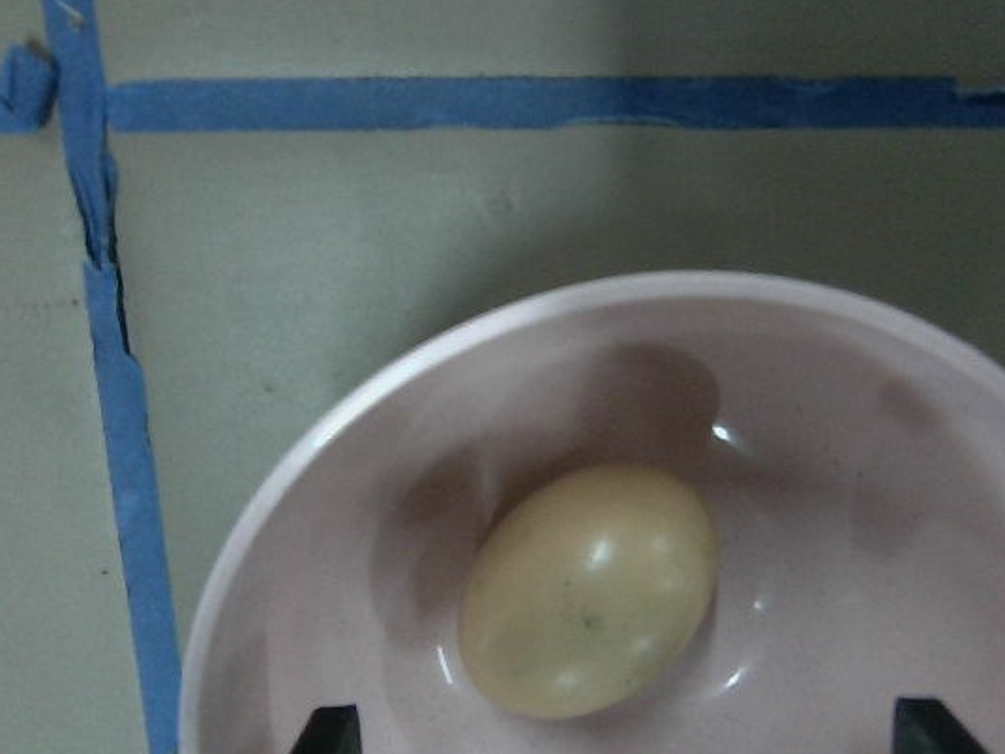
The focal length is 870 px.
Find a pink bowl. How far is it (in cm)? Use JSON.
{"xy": [929, 542], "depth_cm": 16.5}
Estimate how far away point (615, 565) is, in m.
0.165
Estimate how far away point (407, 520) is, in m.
0.181
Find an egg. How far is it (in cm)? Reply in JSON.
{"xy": [591, 580], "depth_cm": 16.5}
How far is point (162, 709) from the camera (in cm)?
20.7
